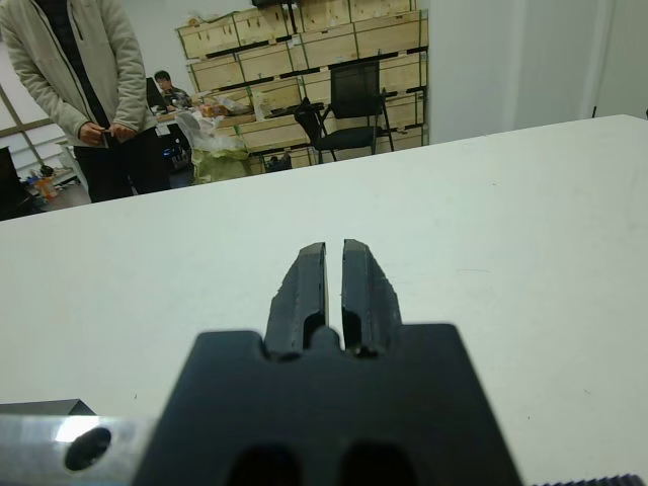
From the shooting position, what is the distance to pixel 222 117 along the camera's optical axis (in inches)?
112.20

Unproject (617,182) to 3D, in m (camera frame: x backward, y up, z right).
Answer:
(-0.329, 0.086, 0.316)

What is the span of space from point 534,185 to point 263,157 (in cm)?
278.1

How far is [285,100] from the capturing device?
2.883 m

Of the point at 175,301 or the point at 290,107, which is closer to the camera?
the point at 175,301

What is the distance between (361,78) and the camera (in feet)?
7.657

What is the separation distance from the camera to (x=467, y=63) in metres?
2.381

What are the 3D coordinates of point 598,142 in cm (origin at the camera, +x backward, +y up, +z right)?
(-43.7, 17.5, 39.2)

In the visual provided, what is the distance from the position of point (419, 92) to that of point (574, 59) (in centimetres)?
118.8

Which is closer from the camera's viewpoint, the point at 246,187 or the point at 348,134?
the point at 246,187

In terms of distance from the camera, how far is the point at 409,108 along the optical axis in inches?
107.18

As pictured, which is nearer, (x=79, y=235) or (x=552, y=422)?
(x=552, y=422)

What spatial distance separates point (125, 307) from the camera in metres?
0.288

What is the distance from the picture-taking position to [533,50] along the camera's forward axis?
2.283m

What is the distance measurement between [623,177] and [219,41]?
3395 millimetres

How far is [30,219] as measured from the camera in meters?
0.625

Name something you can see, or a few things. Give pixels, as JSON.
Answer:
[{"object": "person", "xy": [87, 81]}]

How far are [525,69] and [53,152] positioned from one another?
5.484 m
